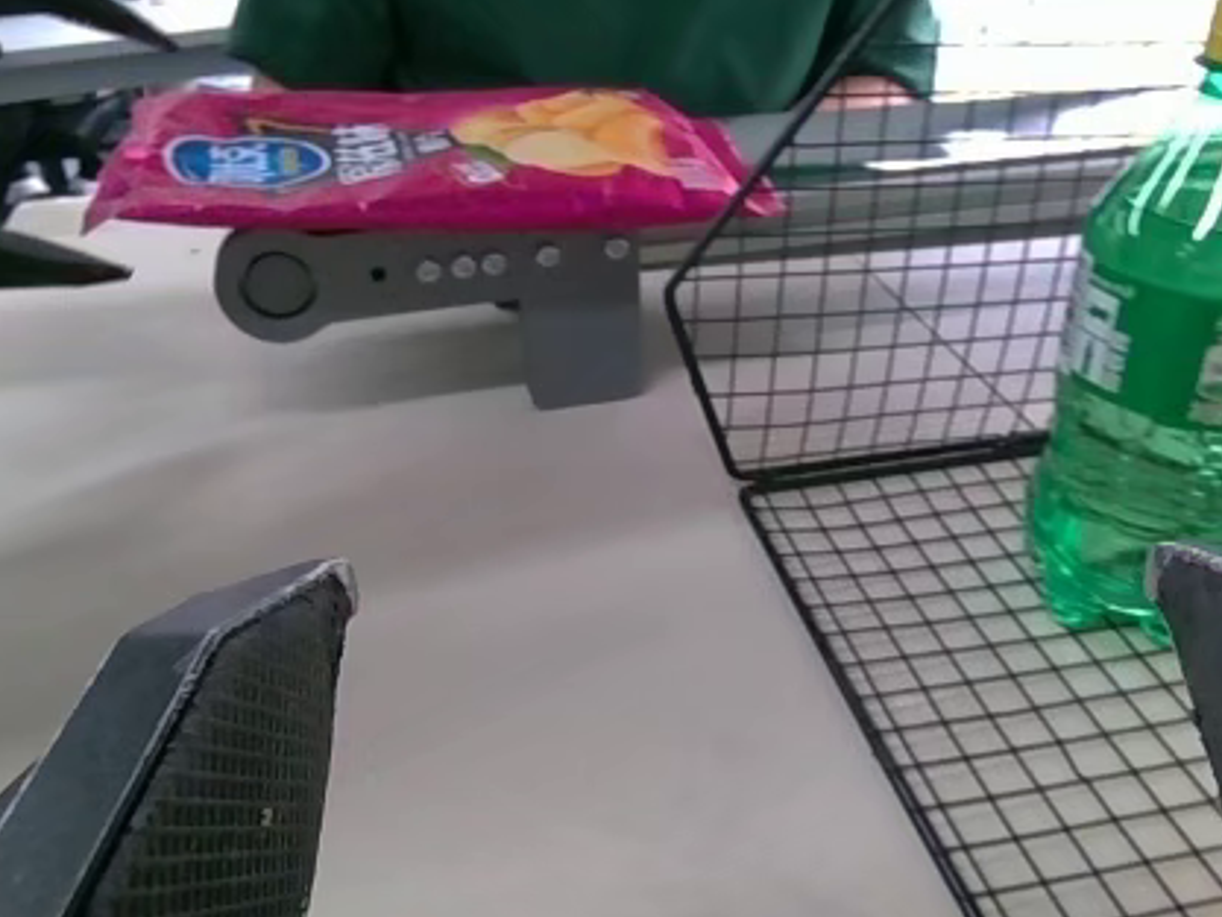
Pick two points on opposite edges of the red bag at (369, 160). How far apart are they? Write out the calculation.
True size ≈ 22.8 cm
Edge pixels: (109, 162), (739, 158)
Size in the image = √((739 − 109)² + (162 − 158)²) = 630 px
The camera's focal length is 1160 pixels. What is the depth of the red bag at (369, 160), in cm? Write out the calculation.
Depth = focal length × true size / size in the image = 1160 × 22.8 / 630 = 42.0 cm
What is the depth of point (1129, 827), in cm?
26.3
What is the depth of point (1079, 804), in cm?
26.9
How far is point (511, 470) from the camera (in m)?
0.394
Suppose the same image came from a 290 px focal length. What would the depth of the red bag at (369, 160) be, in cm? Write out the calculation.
Depth = focal length × true size / size in the image = 290 × 22.8 / 630 = 10.5 cm
